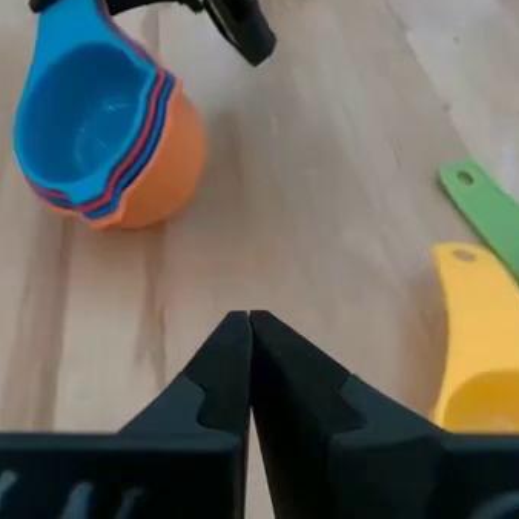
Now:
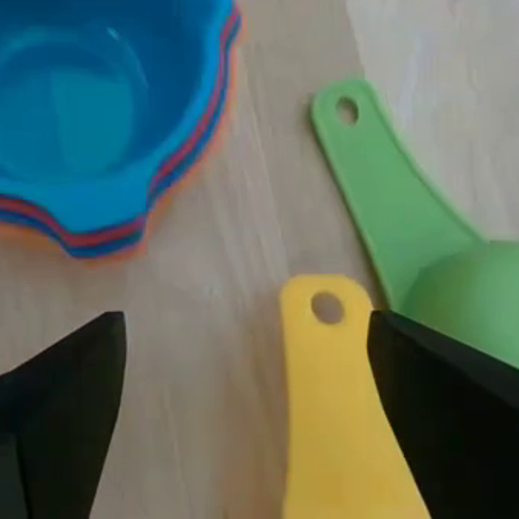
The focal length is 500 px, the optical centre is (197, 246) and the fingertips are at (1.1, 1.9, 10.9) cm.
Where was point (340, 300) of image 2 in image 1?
[471, 253]
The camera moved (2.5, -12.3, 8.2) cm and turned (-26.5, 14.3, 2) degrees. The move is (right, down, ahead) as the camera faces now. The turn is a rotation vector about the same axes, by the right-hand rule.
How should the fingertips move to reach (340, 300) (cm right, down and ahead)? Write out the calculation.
Match in image 1: (471, 253)
Lens distortion: small
Corrected for the turn = (471, 253) rotated by (26.5, -14.3, -2) degrees = (340, 9)
Parallax in y = 9 - 300 = -291 px
Pixels from centre = 9 - 246 = -237 px
Depth = (focal length * move down - pixels from centre * move ahead) / parallax = (500 * (-12.3) - (-237) * 8.2) / (-291) = (-6150 - (-1943.4)) / (-291) = -4206.6 / (-291) = 14.5 cm
Right of the camera = (x - centre x) * depth / focal length = (340 - 197) * 14.5 / 500 = 4.1 cm
Down from the camera = (y - centre y) * depth / focal length = (300 - 246) * 14.5 / 500 = 1.6 cm
From the fingertips = (right, down, depth) - fingertips = (4.1, 1.6, 14.5) - (1.1, 1.9, 10.9) = (3.0, -0.3, 3.6) cm
Would closing now pinch that exact spot? no
